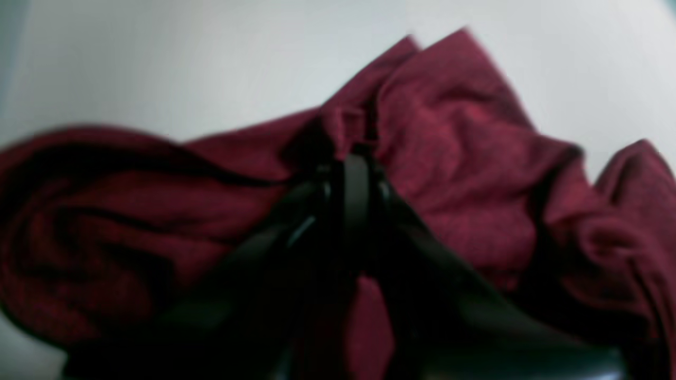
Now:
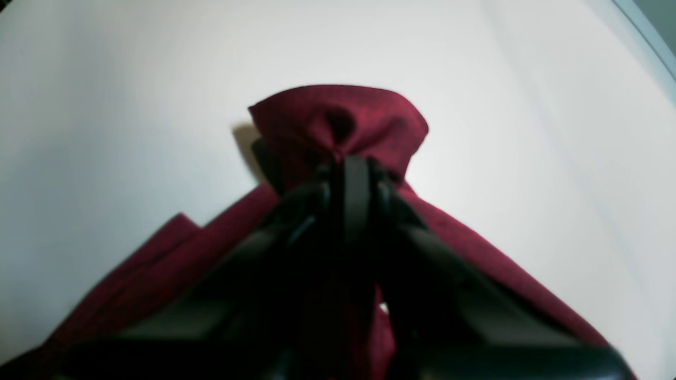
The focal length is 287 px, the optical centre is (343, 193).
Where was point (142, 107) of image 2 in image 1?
out of view
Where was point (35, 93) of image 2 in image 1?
out of view
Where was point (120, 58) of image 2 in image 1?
out of view
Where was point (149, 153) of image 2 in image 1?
out of view
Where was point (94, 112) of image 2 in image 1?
out of view
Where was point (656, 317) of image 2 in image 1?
out of view
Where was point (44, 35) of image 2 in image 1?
out of view
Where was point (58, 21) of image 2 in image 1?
out of view
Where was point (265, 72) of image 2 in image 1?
out of view
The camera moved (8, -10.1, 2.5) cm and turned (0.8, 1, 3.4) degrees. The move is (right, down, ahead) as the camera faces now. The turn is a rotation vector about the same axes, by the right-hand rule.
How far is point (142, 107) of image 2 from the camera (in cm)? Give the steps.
Same point in image 1: out of view, so can't triangulate
Estimated depth ≈ 14.0 cm
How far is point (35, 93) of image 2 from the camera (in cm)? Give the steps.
Same point in image 1: out of view, so can't triangulate
Estimated depth ≈ 12.8 cm
